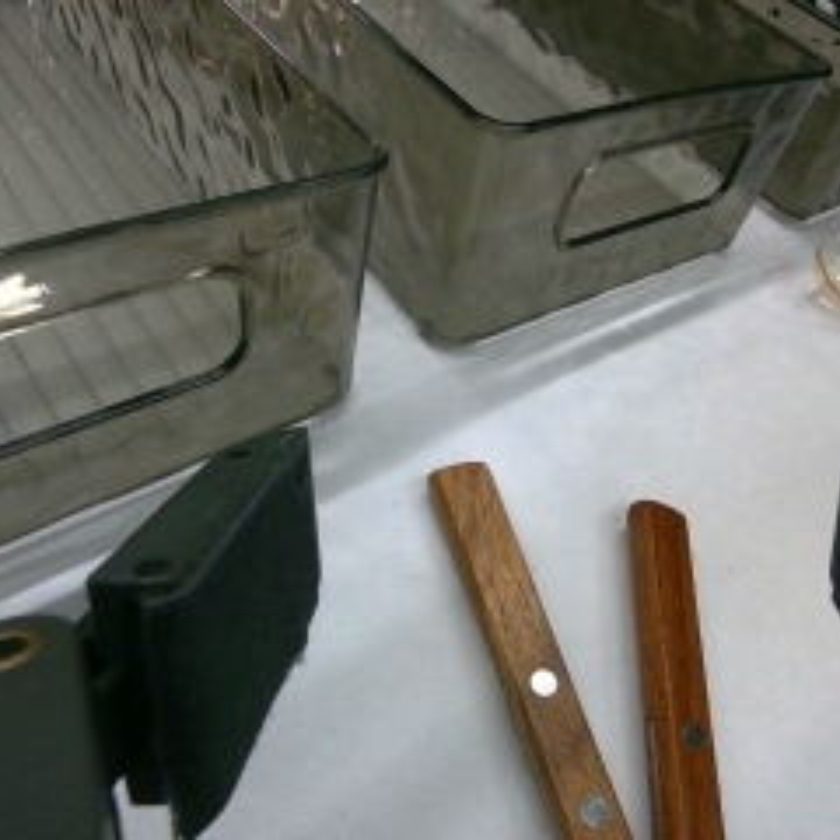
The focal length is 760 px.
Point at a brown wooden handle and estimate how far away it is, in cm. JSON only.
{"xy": [547, 708], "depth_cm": 15.8}
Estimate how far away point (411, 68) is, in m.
0.188
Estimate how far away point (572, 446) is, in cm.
22.0
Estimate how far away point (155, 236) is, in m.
0.130
